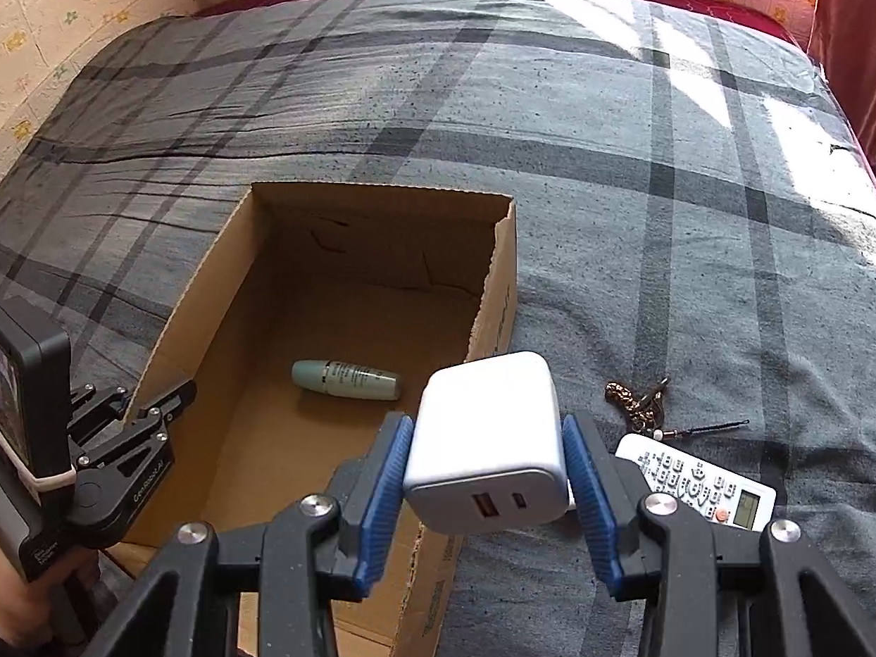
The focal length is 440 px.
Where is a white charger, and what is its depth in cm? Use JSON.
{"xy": [491, 442], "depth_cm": 10.6}
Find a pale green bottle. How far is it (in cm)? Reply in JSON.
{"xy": [346, 380], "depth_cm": 30.5}
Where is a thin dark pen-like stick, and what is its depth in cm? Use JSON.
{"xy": [709, 428], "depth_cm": 28.8}
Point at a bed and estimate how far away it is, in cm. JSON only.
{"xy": [639, 139], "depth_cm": 46.5}
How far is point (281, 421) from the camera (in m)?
0.312
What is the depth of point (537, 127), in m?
0.482
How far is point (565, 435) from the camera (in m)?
0.113
